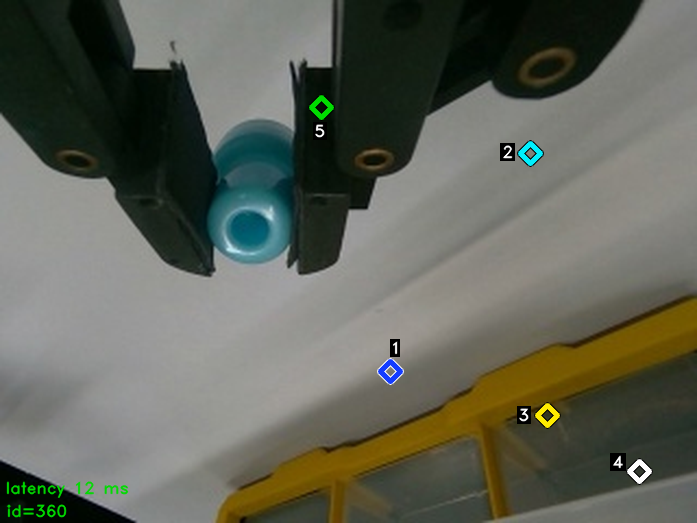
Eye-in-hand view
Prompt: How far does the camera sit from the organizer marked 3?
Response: ~0.267 meters

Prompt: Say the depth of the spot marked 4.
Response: ~0.222 meters

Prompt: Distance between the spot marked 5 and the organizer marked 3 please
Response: ~0.247 meters

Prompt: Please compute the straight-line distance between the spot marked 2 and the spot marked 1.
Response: ~0.157 meters

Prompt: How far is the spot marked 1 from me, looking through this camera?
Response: ~0.301 meters

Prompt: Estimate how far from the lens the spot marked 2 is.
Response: ~0.206 meters

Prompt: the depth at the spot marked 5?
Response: ~0.076 meters

